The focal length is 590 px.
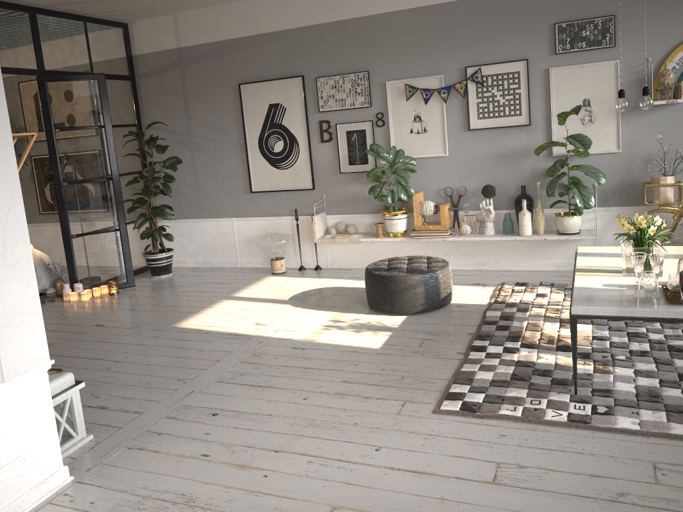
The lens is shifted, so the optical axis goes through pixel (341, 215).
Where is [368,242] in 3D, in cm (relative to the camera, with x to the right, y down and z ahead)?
(29, 29, 637)

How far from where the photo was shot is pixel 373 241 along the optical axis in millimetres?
6016

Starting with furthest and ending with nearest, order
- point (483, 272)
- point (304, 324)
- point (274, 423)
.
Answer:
point (483, 272), point (304, 324), point (274, 423)

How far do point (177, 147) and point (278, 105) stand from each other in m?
1.50

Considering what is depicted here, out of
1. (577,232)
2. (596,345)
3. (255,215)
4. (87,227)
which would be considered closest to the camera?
(596,345)

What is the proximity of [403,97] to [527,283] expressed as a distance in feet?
7.15

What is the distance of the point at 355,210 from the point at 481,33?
2.18 meters

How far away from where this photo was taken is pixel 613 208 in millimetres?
5360

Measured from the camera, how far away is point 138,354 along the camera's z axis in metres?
4.39

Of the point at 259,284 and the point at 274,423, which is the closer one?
the point at 274,423

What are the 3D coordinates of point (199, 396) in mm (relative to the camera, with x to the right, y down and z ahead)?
(-857, 1093, 3569)

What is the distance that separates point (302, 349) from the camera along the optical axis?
4.20m

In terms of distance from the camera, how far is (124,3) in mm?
6081

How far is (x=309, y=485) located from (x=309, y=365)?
1.34 meters

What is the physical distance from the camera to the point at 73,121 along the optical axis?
20.0ft

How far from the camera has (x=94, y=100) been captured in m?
6.16

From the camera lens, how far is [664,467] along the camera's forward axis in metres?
2.47

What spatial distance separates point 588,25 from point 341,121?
8.27 feet

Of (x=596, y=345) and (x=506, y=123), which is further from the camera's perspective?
(x=506, y=123)

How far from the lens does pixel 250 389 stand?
360 centimetres

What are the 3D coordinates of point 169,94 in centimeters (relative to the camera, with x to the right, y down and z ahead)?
(-205, -145, 704)

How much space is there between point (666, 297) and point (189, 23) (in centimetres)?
570

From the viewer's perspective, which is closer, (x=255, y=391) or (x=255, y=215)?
(x=255, y=391)
